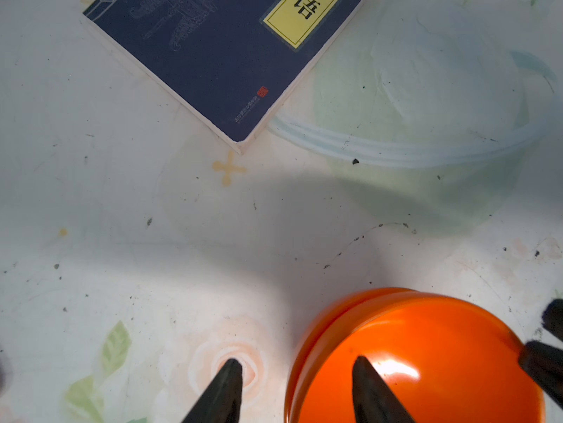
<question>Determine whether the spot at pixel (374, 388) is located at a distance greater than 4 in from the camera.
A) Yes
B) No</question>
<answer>B)</answer>
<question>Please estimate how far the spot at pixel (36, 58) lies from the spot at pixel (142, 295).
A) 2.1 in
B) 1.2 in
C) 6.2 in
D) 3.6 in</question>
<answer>C)</answer>
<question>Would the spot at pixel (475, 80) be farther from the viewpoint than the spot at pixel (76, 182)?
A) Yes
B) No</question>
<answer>A)</answer>
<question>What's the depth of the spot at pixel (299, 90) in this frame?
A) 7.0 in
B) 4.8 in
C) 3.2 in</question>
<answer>A)</answer>
